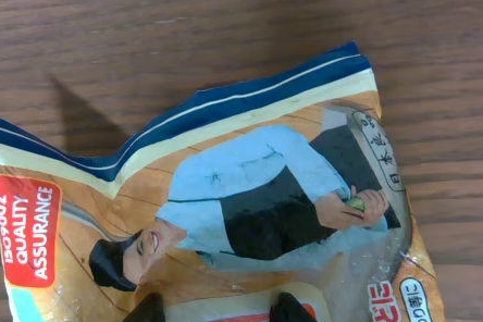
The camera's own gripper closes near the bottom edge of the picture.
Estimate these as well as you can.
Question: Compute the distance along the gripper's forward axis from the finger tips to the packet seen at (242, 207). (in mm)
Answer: Estimated 11 millimeters.

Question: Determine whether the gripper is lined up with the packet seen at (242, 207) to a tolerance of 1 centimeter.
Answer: no

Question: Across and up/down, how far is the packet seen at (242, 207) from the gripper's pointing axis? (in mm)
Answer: Go 8 millimeters to the right and 27 millimeters up.

